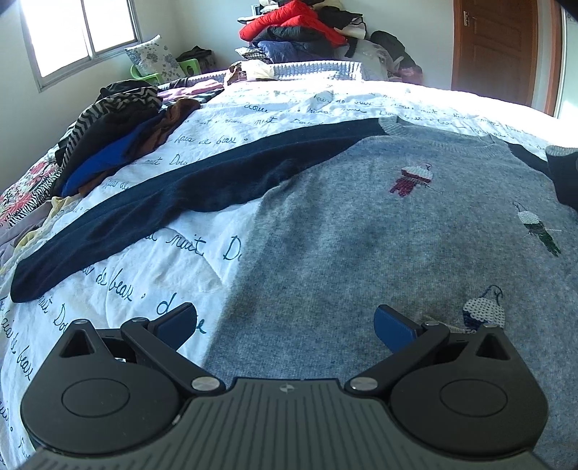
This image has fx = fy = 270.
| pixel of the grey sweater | (379, 235) |
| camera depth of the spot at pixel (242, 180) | 282 mm. |
